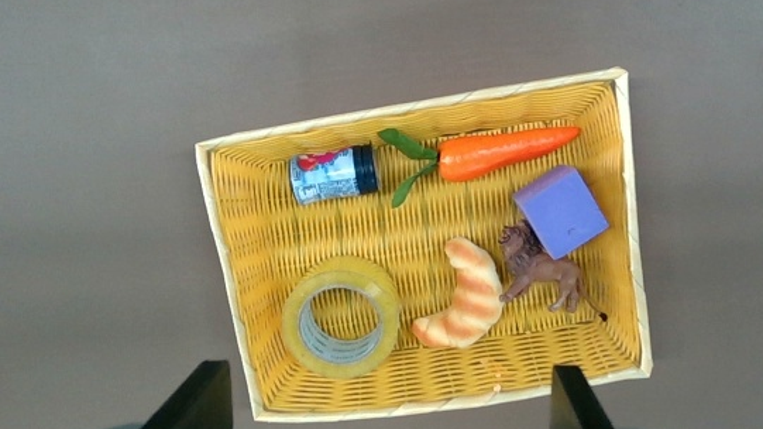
Seen from the camera, does reaching the croissant from its left put the hand between the tape and the croissant?
Answer:
yes
On the horizontal interval spanning the centers of the tape and the croissant, which end, left or right, is the tape at?
Answer:
left
